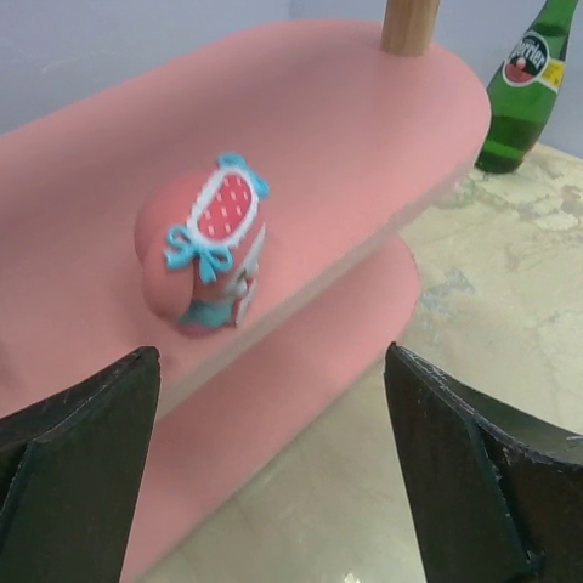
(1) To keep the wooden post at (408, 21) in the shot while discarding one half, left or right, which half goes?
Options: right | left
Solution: left
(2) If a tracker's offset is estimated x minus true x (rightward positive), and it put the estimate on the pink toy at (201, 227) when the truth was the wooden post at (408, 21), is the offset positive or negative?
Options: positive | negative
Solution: negative
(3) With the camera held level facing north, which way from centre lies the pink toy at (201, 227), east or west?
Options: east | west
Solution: west
